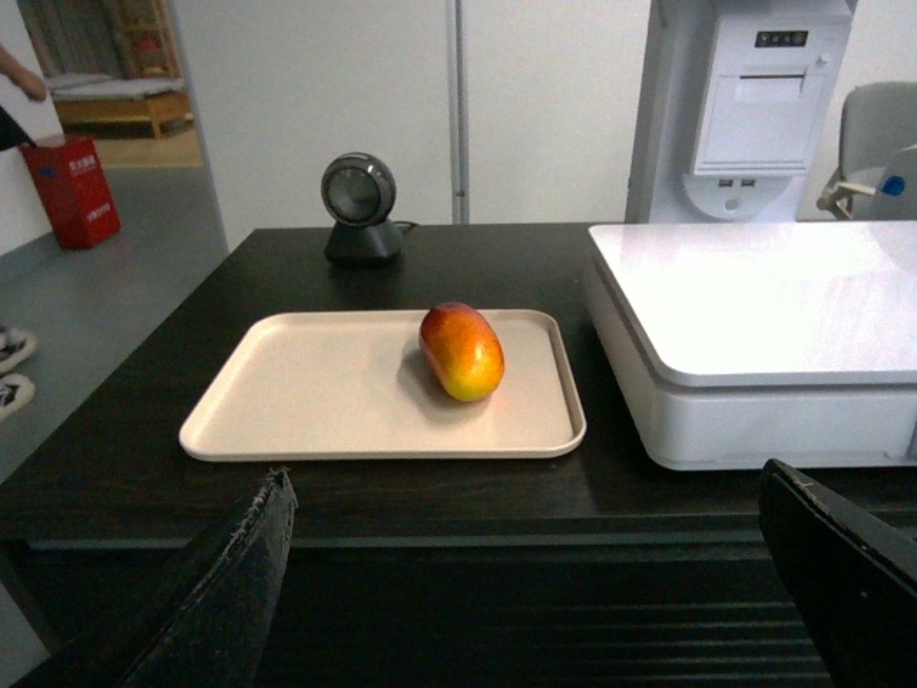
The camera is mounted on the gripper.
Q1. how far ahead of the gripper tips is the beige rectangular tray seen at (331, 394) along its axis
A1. 33.0 centimeters

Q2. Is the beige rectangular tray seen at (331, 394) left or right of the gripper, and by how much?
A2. left: 12.6 centimeters

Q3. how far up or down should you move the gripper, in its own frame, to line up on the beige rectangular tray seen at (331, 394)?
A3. down: 20.6 centimeters

